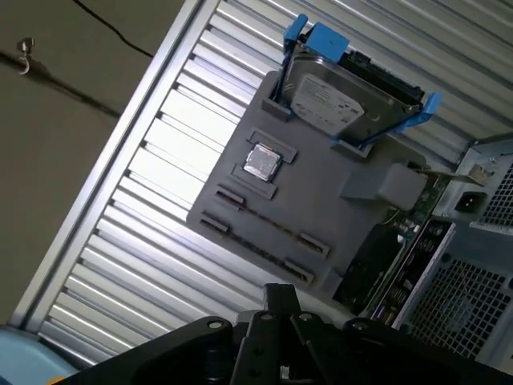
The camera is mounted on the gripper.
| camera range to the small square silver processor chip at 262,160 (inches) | 14.0 |
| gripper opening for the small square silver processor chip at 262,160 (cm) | 3.5 |
